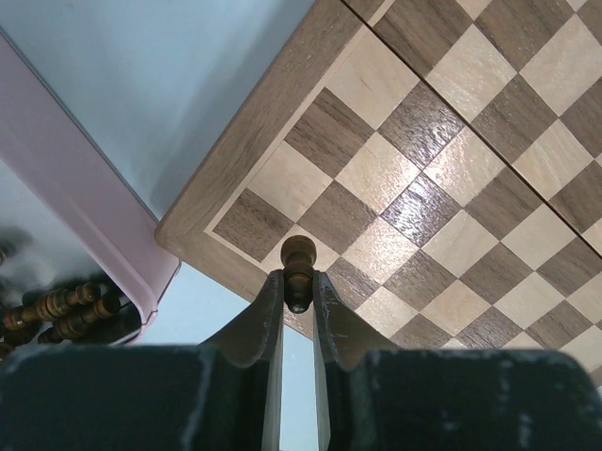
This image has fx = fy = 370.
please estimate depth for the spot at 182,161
0.194 metres.
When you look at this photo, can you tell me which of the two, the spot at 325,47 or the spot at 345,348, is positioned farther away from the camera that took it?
The spot at 325,47.
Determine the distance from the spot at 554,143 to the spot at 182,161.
0.184 metres.
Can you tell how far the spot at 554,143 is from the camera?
0.171 metres.
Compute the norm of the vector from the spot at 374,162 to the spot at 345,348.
0.116 metres.
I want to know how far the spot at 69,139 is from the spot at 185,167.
0.054 metres.
